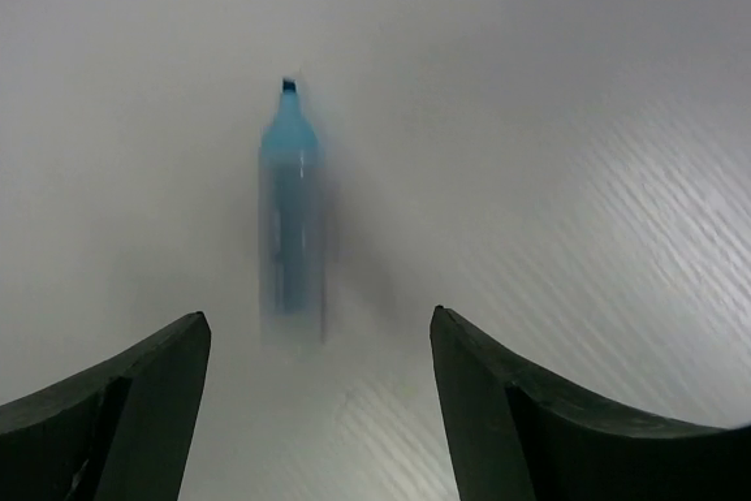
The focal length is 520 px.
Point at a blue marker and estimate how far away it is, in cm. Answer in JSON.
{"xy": [289, 154], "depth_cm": 19.3}
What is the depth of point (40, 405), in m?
0.082
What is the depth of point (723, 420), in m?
0.168
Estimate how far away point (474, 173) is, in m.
0.182
